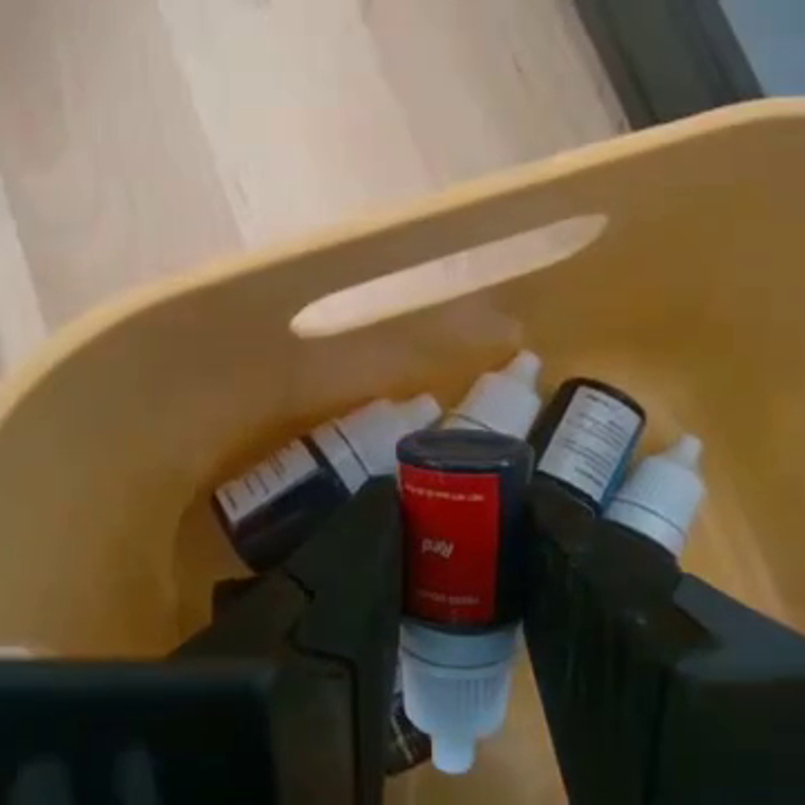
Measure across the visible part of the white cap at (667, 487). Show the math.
True size: about 1.4 cm
Endpoints: (635, 469), (698, 504)
Apparent size = sqrt((698 - 635)^2 + (504 - 469)^2) = 72 px
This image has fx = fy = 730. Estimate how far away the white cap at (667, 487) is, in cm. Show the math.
Depth = focal length * true size / apparent size = 730 * 1.4 / 72 = 14.2 cm
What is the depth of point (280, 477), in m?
0.139
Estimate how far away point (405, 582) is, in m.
0.093
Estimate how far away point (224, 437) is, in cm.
13.1
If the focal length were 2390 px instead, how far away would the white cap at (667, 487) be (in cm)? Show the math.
Depth = focal length * true size / apparent size = 2390 * 1.4 / 72 = 46.5 cm
